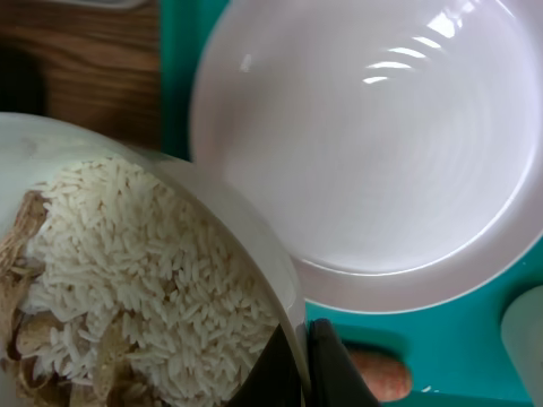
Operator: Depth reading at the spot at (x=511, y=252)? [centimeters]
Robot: Approx. 18.0 cm
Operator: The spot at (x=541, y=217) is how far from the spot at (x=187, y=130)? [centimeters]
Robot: Approx. 18.4 cm
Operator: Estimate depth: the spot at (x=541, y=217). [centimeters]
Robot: Approx. 17.2 cm
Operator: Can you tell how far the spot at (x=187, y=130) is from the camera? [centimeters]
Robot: Approx. 19.1 cm
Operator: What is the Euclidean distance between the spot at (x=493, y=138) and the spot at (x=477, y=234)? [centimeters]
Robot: Approx. 5.2 cm
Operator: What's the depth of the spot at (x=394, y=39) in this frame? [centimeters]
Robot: Approx. 16.7 cm
